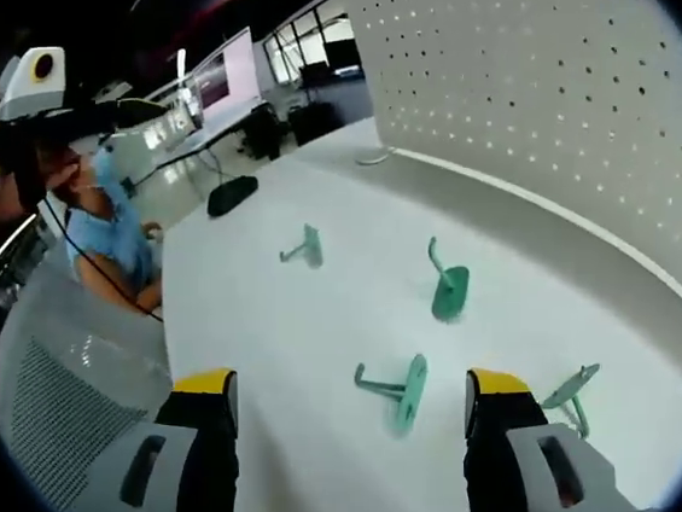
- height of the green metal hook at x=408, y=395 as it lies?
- 0.019 m
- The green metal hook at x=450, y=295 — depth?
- 0.167 m
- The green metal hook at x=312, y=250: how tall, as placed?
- 0.018 m
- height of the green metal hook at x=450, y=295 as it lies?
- 0.016 m
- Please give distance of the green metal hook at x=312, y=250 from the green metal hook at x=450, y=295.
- 0.136 m
